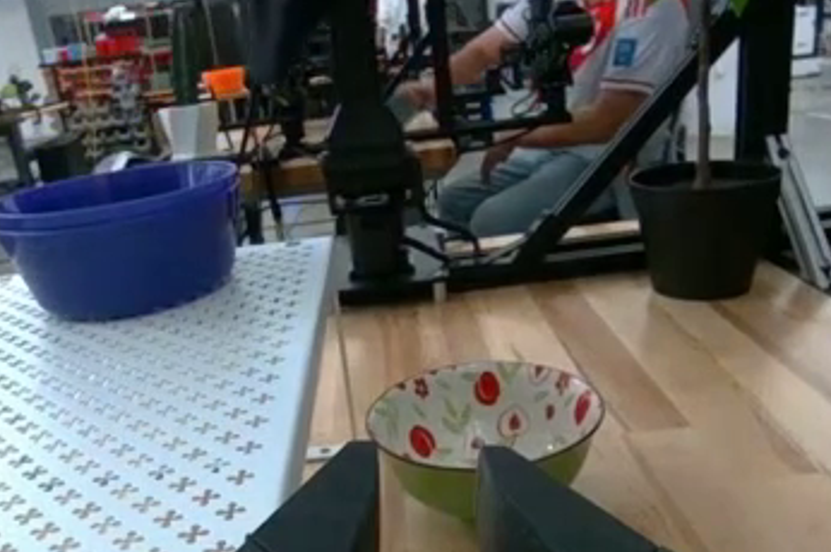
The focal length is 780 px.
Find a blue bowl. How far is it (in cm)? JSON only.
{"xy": [121, 267], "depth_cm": 37.3}
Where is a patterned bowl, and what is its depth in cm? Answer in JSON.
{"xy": [517, 404], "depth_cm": 41.8}
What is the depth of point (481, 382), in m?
0.427
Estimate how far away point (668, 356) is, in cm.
51.7
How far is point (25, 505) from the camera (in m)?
0.214
